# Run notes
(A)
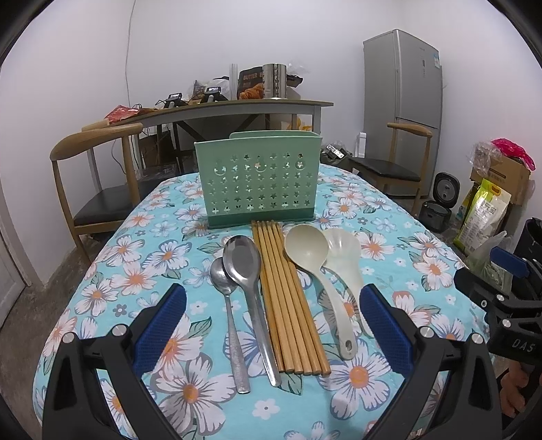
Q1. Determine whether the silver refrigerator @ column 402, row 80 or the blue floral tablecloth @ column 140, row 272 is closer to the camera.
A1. blue floral tablecloth

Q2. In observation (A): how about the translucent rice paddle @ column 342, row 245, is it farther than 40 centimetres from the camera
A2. no

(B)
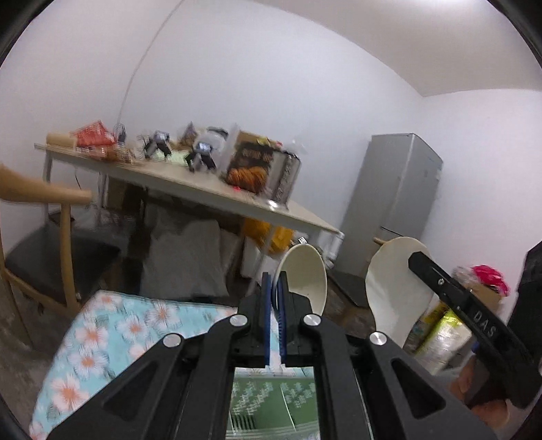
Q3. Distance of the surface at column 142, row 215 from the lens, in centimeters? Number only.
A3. 148.9

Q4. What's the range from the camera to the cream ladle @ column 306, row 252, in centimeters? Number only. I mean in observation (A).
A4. 24.3

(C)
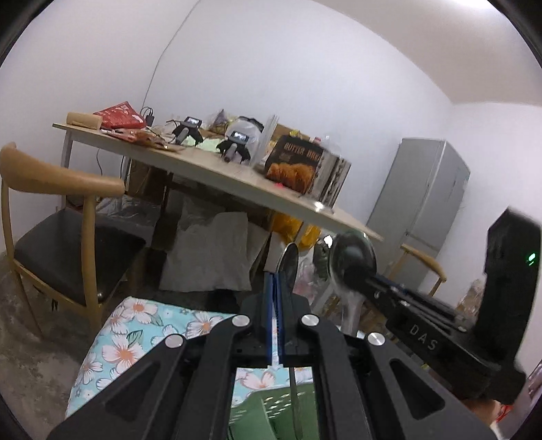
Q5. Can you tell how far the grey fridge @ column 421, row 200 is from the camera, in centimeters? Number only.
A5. 139.8

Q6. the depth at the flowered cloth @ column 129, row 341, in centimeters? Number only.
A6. 22.1

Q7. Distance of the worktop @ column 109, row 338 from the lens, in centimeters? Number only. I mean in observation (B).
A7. 23.0

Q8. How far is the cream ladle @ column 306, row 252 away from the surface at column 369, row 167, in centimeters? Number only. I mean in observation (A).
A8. 96.7

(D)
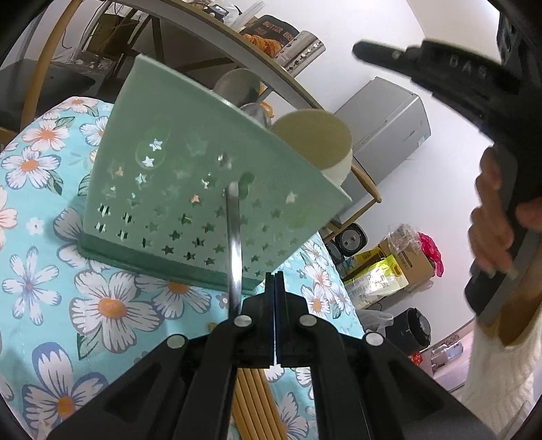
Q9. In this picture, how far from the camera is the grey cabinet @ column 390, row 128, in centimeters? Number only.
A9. 146.2

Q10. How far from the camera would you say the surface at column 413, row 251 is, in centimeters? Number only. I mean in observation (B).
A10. 14.9

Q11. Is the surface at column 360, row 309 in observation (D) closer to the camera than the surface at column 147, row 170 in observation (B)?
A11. no

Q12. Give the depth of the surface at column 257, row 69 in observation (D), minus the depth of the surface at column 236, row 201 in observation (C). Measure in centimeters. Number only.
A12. -102.0

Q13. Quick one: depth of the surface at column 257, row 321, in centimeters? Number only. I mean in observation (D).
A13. 8.0

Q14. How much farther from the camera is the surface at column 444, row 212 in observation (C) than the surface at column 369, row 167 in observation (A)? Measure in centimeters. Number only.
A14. 41.1

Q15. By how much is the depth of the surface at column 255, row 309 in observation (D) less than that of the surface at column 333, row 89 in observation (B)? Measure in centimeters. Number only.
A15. 166.2

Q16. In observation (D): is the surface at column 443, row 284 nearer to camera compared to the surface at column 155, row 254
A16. no

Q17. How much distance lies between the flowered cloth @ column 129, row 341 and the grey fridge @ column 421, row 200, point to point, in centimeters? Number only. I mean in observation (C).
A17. 188.4

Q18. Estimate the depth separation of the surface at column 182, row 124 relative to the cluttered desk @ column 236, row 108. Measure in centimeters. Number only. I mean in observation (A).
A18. 84.7

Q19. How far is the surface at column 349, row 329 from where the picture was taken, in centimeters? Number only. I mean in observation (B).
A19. 131.1

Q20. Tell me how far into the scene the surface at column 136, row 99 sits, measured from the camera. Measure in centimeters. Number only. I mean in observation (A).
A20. 150.7

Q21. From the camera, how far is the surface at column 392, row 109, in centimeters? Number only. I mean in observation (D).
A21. 141.8

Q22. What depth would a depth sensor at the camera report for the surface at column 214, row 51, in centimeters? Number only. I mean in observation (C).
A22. 132.2

